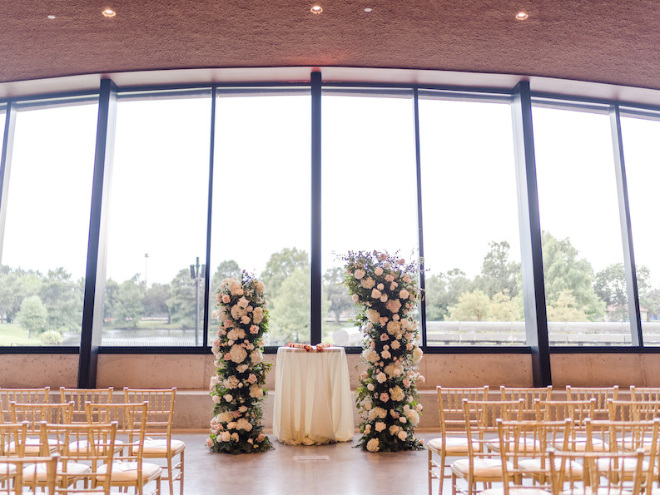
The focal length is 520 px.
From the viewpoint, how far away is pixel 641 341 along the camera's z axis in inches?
291

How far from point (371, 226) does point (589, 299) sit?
327cm

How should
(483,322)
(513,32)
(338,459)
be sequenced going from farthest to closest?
(483,322) → (513,32) → (338,459)

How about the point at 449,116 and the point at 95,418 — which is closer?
the point at 95,418

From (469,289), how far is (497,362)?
106cm

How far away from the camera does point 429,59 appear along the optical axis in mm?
6852

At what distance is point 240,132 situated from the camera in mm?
7515

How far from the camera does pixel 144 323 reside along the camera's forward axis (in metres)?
7.08

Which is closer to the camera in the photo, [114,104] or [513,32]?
[513,32]

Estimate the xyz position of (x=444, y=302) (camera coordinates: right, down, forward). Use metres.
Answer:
(1.60, 0.77, 7.28)

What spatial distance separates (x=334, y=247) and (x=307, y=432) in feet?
8.85

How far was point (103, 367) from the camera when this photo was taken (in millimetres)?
6953

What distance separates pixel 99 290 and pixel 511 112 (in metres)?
6.50

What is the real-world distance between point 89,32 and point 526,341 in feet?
22.6

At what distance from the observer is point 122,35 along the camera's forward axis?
604 centimetres

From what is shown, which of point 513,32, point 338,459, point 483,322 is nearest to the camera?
point 338,459

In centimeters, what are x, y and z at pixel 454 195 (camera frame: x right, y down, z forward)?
(181, -76, 753)

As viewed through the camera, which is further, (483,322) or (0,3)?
(483,322)

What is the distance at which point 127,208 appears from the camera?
7.31m

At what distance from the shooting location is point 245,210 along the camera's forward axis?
24.0 feet

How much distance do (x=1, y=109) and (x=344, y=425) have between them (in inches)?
267

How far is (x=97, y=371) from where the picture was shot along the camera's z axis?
695 cm

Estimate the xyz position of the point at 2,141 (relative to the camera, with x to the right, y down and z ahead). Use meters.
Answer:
(-4.83, -1.56, 7.53)
